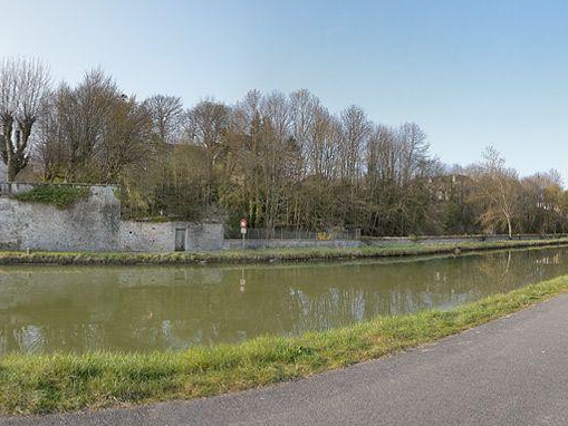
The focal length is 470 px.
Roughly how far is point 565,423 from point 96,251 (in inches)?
1217

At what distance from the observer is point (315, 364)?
5.77 m

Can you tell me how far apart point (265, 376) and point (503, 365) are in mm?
3008

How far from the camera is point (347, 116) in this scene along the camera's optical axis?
44351 mm

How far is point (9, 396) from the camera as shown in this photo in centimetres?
466

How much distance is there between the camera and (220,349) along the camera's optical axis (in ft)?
20.7

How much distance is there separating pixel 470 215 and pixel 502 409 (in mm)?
56924

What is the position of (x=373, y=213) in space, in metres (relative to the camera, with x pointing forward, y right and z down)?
(43.47, 8.40, 0.05)

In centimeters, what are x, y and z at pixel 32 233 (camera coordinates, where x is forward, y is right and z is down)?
(3117, -1573, 132)

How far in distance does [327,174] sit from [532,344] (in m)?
35.6

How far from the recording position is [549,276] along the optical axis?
22.0 meters

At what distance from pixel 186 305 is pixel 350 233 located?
27286 millimetres

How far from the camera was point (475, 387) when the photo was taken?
192 inches

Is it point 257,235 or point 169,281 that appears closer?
point 169,281

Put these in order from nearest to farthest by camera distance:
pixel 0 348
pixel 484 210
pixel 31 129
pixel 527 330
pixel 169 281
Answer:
pixel 527 330 → pixel 0 348 → pixel 169 281 → pixel 31 129 → pixel 484 210

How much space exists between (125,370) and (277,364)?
67.9 inches

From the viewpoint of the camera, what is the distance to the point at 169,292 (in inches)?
658

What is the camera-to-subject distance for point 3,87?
32207 mm

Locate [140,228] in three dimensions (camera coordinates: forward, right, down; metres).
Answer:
(31.92, -9.39, 1.01)

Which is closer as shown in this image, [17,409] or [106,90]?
[17,409]

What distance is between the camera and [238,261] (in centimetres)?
2798

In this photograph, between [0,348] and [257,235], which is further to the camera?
[257,235]

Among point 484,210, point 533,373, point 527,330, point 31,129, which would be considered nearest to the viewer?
point 533,373
